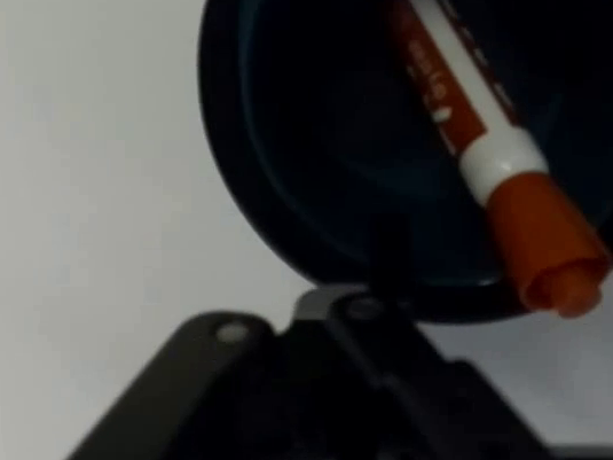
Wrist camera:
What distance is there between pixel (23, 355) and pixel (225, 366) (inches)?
7.5 in
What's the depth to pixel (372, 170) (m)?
0.241 m
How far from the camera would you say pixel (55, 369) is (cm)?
28.4 cm
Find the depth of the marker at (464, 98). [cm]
17.5 cm
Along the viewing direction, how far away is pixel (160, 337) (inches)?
11.0 in
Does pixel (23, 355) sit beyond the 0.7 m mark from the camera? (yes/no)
no
